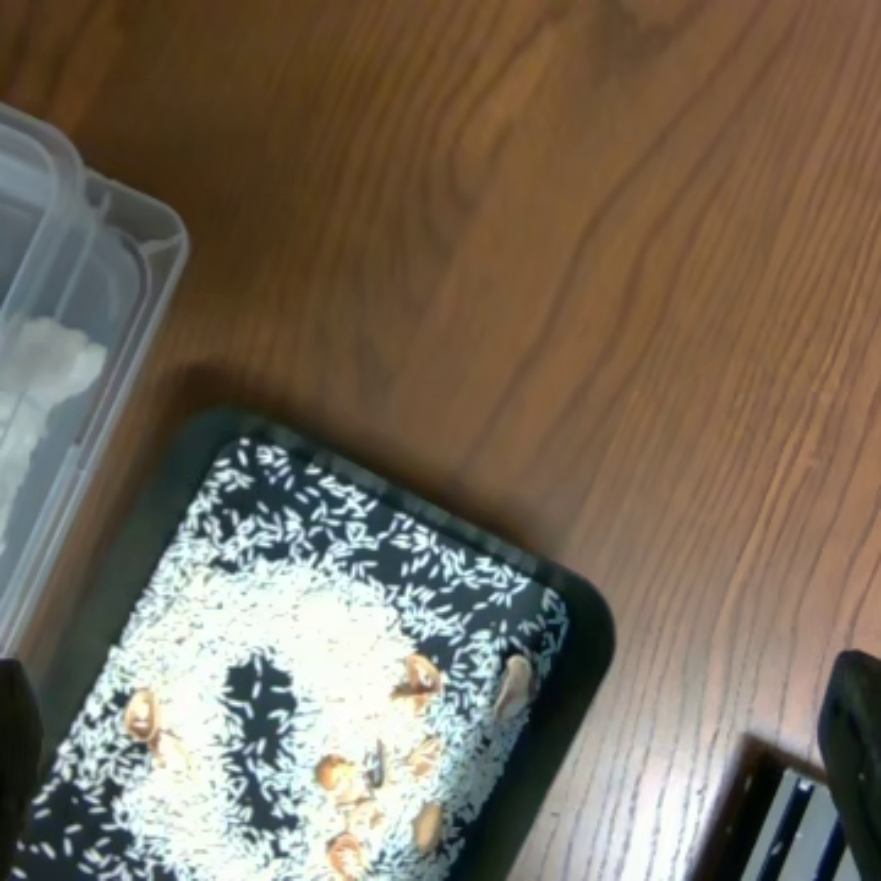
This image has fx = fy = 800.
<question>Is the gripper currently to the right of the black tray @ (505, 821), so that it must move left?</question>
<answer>No.</answer>
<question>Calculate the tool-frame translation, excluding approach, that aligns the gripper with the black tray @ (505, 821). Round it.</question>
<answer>You'd move 4cm right and 20cm down.</answer>
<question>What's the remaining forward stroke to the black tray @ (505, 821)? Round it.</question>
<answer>That'd be 16cm.</answer>
